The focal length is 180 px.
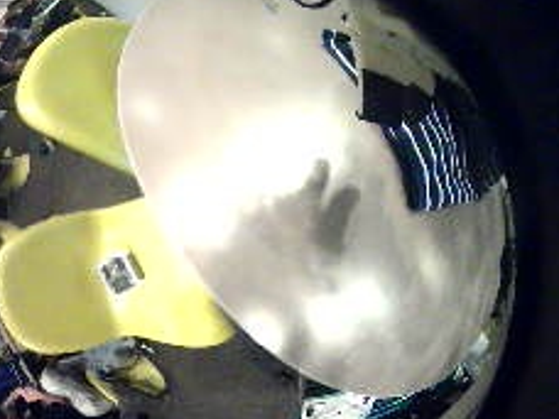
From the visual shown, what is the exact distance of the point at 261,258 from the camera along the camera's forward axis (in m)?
0.167

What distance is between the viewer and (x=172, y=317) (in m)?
0.429

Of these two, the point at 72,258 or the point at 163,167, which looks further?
the point at 72,258

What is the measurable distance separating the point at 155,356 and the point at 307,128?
1.529 m

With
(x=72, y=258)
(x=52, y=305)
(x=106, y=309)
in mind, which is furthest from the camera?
(x=106, y=309)

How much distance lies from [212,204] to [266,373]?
4.184ft

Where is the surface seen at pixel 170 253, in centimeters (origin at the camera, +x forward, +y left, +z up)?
(45.3, 30.6, -12.1)

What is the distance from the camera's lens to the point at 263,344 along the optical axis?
6.32 inches

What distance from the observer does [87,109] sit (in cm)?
21.1

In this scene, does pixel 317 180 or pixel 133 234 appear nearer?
pixel 317 180

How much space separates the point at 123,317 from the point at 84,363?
2.259 ft

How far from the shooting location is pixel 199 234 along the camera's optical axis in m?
0.164

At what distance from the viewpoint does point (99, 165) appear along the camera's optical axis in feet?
2.897

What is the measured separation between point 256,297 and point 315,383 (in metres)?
0.248

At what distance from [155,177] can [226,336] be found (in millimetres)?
536

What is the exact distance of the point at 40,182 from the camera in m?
0.778

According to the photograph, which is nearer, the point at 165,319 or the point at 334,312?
the point at 334,312

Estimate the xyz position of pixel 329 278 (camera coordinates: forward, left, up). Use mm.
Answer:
(172, -50, -59)

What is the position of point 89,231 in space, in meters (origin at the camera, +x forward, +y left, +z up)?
(0.376, 0.597, -0.036)

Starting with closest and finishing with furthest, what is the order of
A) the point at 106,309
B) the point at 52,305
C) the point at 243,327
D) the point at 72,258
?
the point at 243,327 < the point at 52,305 < the point at 72,258 < the point at 106,309

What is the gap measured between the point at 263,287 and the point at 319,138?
0.147 meters

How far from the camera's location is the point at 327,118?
18.1 cm

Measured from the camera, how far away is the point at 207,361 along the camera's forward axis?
0.874m
